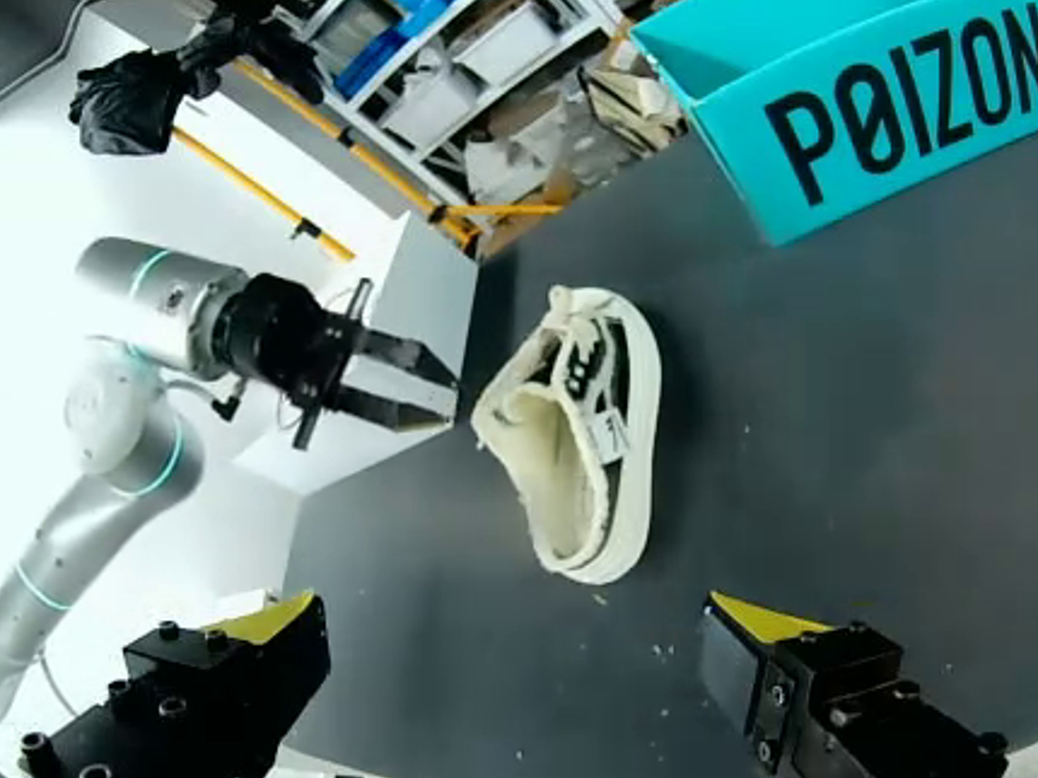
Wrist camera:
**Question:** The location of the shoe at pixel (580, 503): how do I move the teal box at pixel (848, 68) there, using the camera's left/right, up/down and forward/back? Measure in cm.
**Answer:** 18.8 centimeters left, 30.6 centimeters down and 12.4 centimeters forward

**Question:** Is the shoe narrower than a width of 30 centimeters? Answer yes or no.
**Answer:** yes

